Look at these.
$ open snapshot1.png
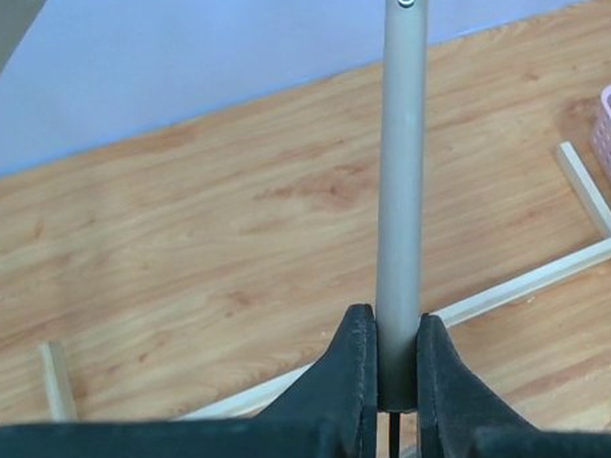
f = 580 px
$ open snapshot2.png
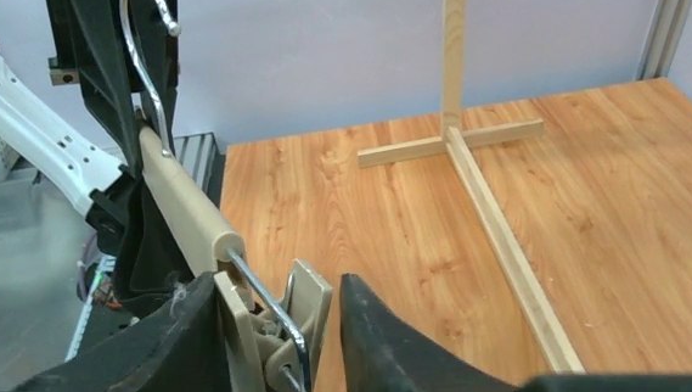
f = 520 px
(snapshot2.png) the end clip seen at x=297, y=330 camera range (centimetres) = 13
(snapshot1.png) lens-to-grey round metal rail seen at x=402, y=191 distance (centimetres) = 13
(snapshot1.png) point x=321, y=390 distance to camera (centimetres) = 9
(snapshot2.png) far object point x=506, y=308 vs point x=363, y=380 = point x=506, y=308
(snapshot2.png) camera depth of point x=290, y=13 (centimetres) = 77
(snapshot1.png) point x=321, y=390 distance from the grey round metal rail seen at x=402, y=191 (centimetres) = 5
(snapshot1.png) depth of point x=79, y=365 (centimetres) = 63
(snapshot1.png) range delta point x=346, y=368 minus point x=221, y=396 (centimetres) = -49
